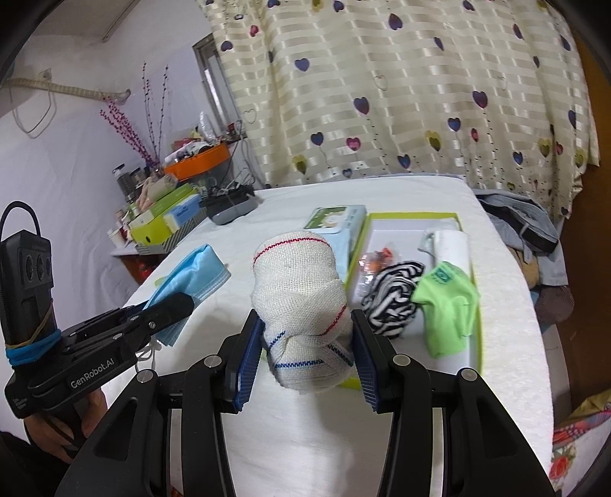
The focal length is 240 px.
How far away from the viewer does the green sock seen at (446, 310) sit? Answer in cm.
Around 19.5 cm
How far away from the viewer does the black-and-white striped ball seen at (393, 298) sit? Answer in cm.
Around 22.2 cm
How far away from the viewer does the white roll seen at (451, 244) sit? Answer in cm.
Around 23.6 cm
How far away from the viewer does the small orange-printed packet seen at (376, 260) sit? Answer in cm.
Around 28.0 cm
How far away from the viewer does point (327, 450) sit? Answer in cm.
Around 15.3 cm
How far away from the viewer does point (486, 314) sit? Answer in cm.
Around 20.3 cm
